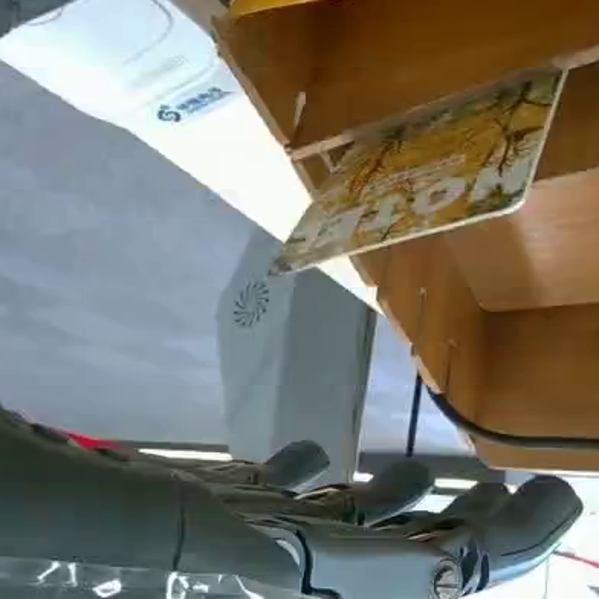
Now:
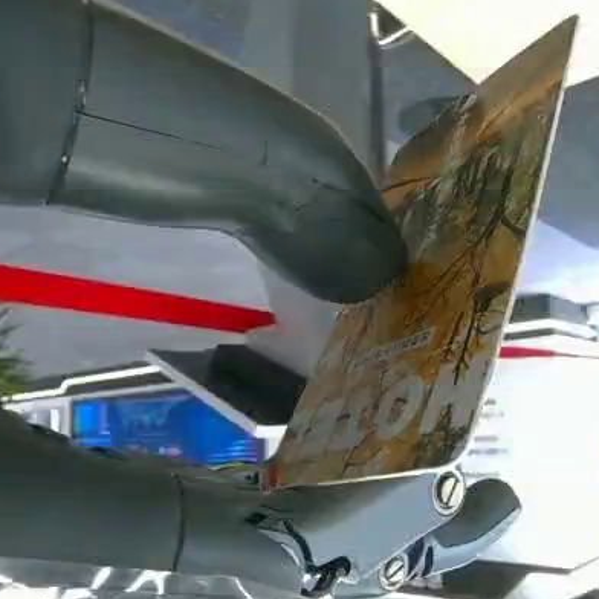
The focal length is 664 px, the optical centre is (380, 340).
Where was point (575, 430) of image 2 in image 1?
out of view
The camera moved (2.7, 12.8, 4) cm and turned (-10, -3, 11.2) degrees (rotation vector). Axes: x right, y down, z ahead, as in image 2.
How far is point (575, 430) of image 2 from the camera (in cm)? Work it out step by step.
In image 1: out of view, so can't triangulate
Depth ~ 458.8 cm
